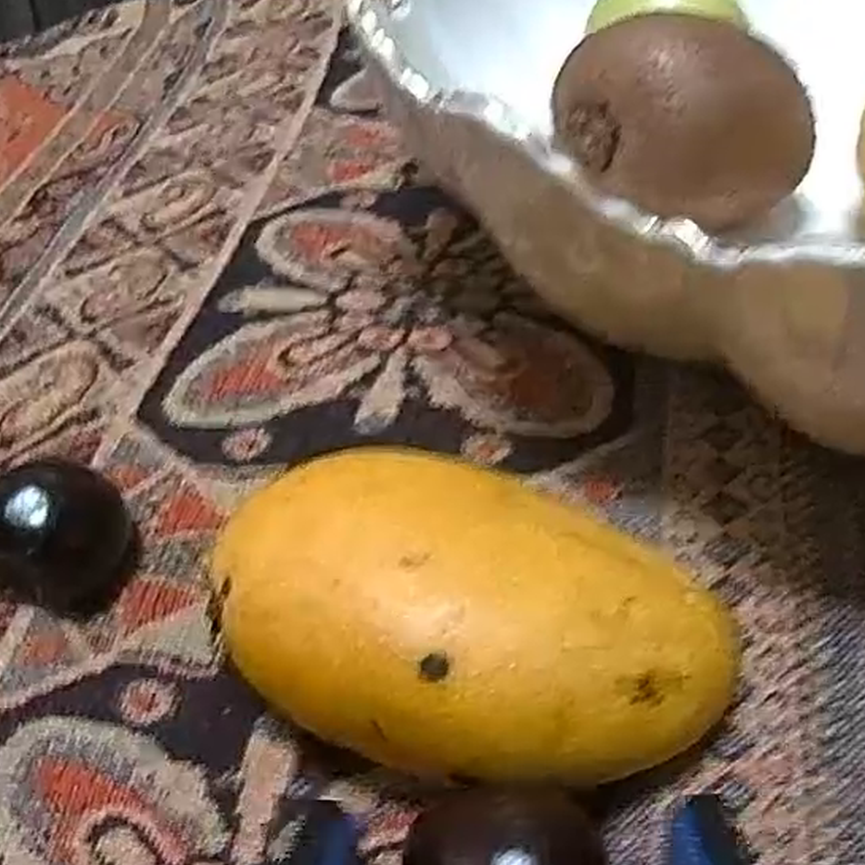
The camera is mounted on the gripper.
(1) If the mango rolls and bumps the kiwi, does the kiwi get pushed right or left as the camera sees it? Format: JSON
Solution: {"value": "right"}
(2) If the image were spun a whole turn in its own plane, would the kiwi lie to the left or right of the mango? Format: JSON
Solution: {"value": "right"}
(3) Someone says the mango is nearer to the camera than the kiwi. Are they right? Format: JSON
Solution: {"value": "yes"}
(4) In top-left-origin pixel coordinates, would checking whether the y of the kiwi exceeds the y of the mango return true? Format: JSON
Solution: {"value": "no"}
(5) Taking min over x of the image's centre point and the white scalloped bowl @ column 861, row 345, which would be picked, the object or the centre? Format: JSON
Solution: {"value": "the centre"}
